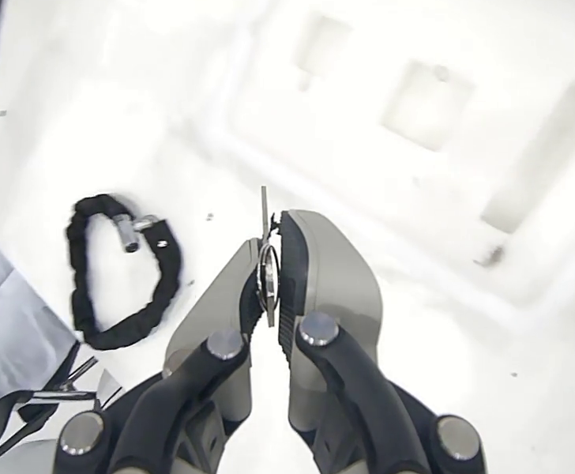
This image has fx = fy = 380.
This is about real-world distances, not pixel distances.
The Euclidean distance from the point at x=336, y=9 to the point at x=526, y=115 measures 16 centimeters.
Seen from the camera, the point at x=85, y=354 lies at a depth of 97 centimeters.
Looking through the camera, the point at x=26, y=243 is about 57 centimeters away.
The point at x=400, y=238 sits 28 centimeters from the camera.
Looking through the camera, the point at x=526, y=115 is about 24 centimeters away.
